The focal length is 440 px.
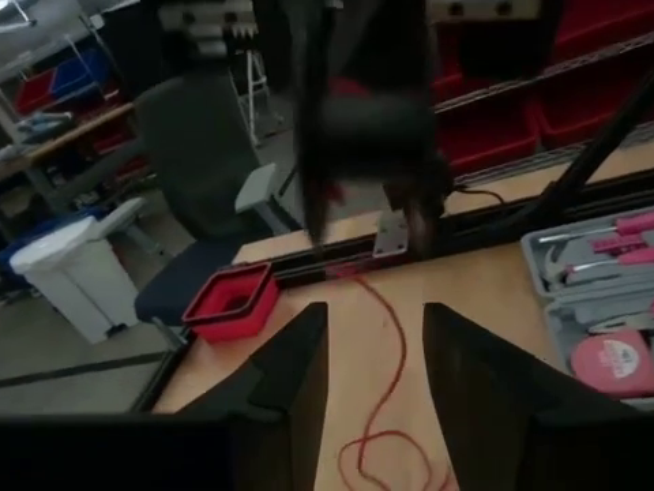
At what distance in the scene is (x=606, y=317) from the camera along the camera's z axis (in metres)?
0.388

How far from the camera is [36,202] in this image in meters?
3.476

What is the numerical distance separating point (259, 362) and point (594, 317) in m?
0.411

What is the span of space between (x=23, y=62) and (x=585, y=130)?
5.219 meters

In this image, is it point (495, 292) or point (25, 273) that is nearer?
point (495, 292)

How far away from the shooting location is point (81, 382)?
222.0 centimetres

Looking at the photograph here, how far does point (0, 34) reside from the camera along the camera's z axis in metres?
4.762

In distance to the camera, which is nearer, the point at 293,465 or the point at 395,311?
the point at 293,465

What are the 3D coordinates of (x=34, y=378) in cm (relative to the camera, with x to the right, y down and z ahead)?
(-159.9, 72.8, 243.3)

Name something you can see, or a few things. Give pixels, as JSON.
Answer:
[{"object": "cord", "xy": [402, 347]}]

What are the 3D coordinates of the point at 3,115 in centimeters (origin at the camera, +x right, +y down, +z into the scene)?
(-339.8, -136.8, 469.9)

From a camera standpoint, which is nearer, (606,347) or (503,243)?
(606,347)

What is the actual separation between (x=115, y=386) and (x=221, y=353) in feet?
5.777

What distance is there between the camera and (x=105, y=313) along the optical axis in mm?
2475

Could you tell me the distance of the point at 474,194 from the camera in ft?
2.207

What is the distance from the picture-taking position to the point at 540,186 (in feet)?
2.099

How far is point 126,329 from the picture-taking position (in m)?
2.527

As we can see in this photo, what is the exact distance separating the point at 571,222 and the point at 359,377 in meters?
0.317
